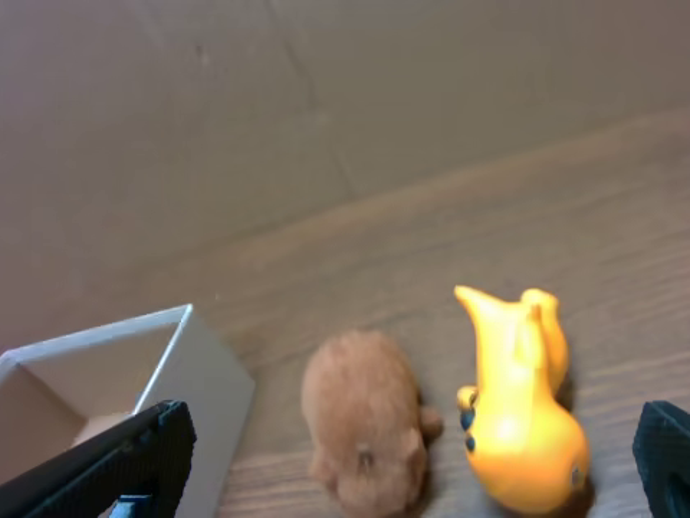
Relative to the plush, is the yellow plastic toy on the left or the right in the image? Right
With this view, which vertical direction should the gripper go to avoid bumping into the yellow plastic toy? Up
